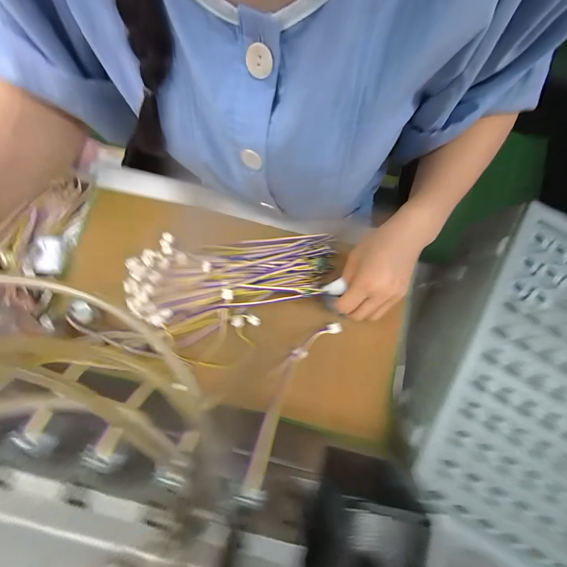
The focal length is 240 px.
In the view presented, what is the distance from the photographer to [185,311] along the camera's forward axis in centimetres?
31.9

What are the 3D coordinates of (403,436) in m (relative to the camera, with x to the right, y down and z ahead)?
(0.136, 0.174, 0.278)

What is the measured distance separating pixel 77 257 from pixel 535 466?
667mm

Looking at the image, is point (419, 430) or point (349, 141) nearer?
point (349, 141)

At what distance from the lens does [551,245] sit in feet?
1.035

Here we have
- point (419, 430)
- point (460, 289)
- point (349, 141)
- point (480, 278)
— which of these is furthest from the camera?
point (460, 289)

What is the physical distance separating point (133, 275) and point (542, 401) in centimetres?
52.1

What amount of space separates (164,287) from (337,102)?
0.259 metres

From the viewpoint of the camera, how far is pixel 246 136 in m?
0.185

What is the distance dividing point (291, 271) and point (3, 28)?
319 mm

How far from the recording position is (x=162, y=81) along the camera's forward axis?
0.608 ft

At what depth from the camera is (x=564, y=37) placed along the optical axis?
0.166 meters

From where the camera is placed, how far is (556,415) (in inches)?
11.56

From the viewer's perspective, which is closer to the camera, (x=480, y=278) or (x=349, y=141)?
(x=349, y=141)

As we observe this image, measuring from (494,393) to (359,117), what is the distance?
1.097 feet

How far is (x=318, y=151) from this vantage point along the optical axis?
186mm

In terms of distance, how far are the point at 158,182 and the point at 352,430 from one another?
16.45 inches

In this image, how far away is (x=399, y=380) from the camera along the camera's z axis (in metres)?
0.303

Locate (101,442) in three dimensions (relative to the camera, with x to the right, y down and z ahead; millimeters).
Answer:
(-109, 95, 147)

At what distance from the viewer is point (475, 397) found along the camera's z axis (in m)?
0.283

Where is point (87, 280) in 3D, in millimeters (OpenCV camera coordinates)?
(-312, -5, 390)

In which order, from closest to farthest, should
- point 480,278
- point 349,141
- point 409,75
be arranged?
point 409,75
point 349,141
point 480,278

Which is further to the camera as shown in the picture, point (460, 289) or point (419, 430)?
point (460, 289)
